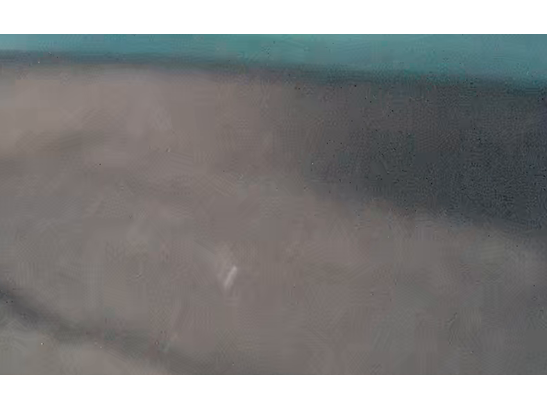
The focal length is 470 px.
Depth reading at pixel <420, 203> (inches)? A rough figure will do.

5 in

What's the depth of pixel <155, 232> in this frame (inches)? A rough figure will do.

6 in

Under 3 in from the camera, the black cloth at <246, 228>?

No

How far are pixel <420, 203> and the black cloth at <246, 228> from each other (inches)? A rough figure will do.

2 in

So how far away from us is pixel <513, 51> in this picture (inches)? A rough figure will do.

5 in

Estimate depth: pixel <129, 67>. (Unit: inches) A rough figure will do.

6 in

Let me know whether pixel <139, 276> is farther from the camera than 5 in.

Yes

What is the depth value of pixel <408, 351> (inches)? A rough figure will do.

5 in

